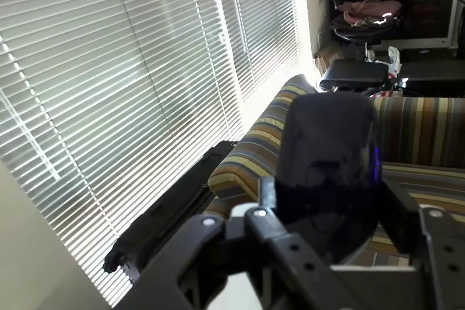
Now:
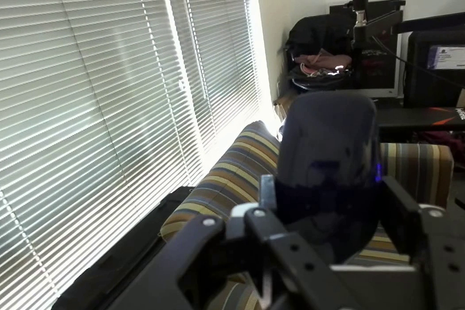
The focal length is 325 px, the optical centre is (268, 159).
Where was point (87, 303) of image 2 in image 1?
[143, 244]
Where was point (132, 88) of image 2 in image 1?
[174, 41]
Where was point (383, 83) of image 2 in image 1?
[435, 31]
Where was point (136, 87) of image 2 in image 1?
[178, 41]
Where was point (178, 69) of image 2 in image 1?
[218, 21]
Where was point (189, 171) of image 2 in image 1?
[230, 125]
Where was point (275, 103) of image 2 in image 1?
[315, 55]
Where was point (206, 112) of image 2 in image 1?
[246, 66]
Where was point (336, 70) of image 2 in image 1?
[383, 18]
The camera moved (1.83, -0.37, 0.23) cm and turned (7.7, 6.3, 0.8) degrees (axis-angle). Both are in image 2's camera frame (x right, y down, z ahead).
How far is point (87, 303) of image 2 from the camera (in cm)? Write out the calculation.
Match in image 1: (143, 244)
Lens distortion: small
Without the rotation = (143, 244) rotated by (-7.7, -6.3, -0.8) degrees = (94, 301)
Parallax in x = 94 - 87 = 7 px, too small to triangulate
Depth ≈ 90.3 cm
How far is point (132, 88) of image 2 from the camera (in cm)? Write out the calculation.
Match in image 1: (174, 41)
Lens distortion: small
Without the rotation = (174, 41) rotated by (-7.7, -6.3, -0.8) degrees = (137, 86)
Parallax in x = 137 - 132 = 5 px, too small to triangulate
Depth ≈ 120.3 cm
